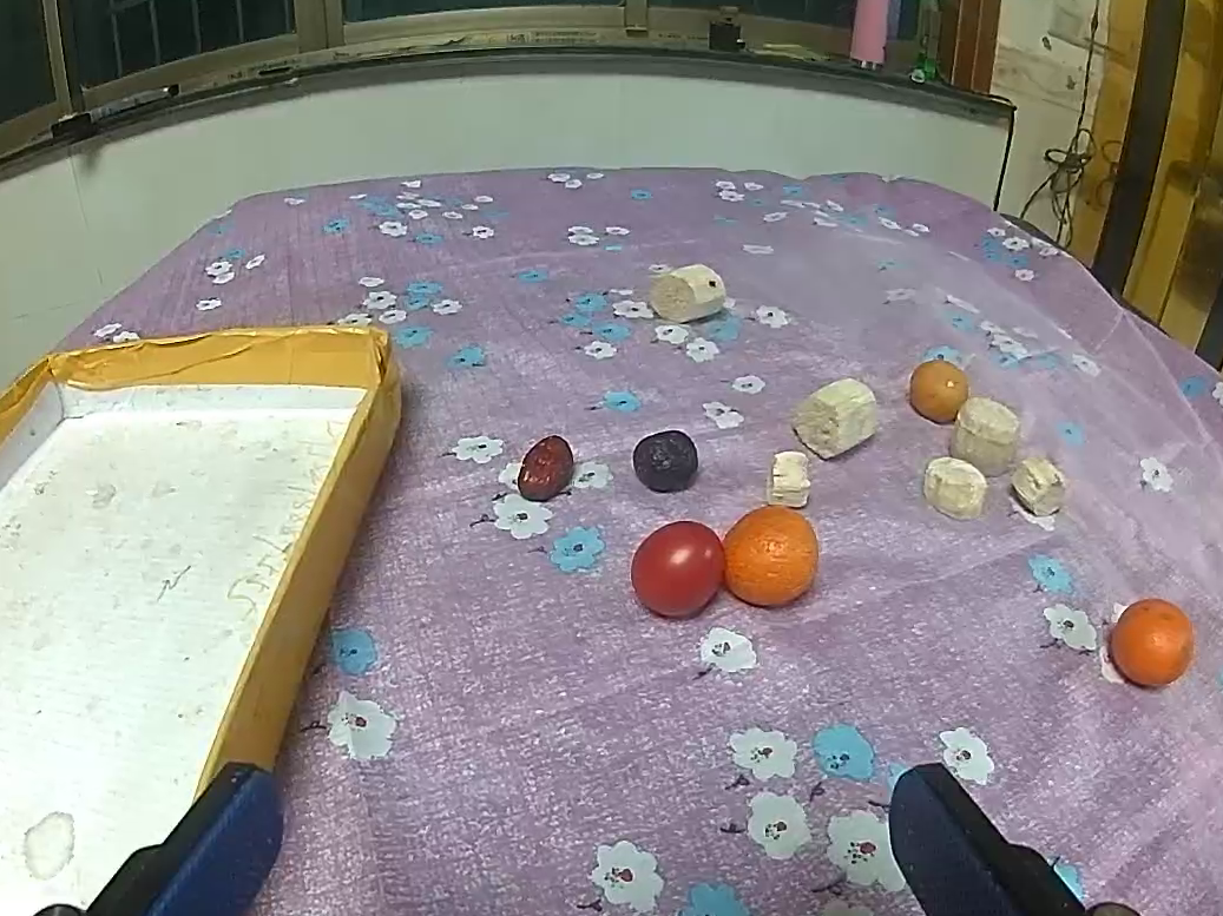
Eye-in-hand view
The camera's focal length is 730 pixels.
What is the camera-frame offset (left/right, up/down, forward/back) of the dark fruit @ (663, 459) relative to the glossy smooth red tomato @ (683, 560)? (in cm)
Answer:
left: 0.1 cm, up: 3.9 cm and forward: 5.1 cm
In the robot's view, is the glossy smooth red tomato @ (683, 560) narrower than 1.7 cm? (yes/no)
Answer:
no
